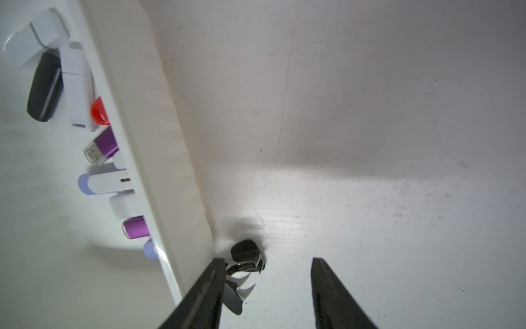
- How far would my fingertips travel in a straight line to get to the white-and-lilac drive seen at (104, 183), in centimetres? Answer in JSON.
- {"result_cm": 14.9}
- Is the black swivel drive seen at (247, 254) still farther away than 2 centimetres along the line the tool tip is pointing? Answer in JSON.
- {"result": true}
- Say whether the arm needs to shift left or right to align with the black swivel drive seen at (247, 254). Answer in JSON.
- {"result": "left"}
